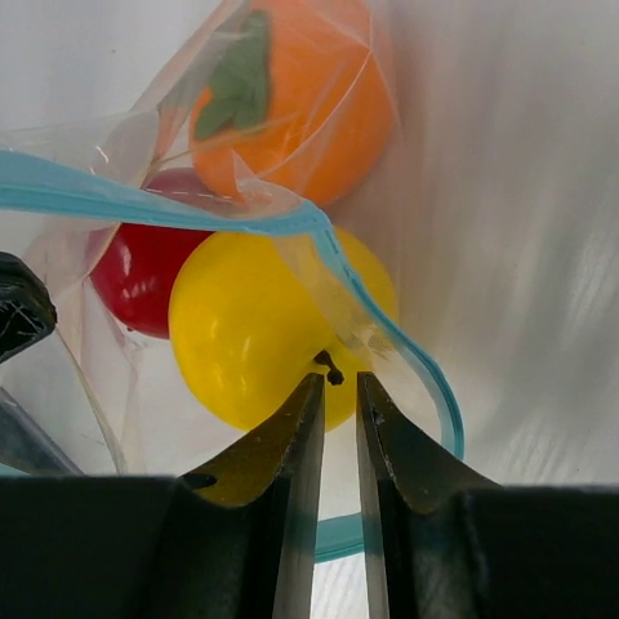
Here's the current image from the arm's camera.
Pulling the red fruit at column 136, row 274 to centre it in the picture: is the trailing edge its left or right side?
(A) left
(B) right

(A)

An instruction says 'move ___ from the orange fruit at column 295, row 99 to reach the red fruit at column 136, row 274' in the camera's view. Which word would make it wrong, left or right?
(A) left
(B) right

(B)

